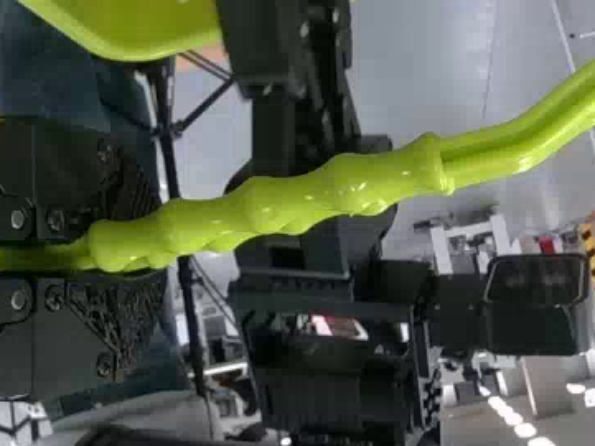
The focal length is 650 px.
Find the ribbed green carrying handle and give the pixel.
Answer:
(355, 191)

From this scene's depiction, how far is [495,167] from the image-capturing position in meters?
0.172

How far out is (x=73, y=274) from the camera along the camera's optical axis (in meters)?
0.185

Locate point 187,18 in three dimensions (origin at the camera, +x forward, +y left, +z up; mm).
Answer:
(411, 65, 123)

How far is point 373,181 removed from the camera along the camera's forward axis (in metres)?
0.166

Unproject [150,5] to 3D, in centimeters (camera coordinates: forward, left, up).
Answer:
(41.3, 8.7, 13.1)

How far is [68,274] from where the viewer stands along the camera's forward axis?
0.601ft

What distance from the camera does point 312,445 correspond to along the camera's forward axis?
13.48 inches

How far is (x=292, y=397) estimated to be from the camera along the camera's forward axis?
0.323 m

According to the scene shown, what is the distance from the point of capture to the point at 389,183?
0.167 metres

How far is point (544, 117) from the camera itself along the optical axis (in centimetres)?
17.2
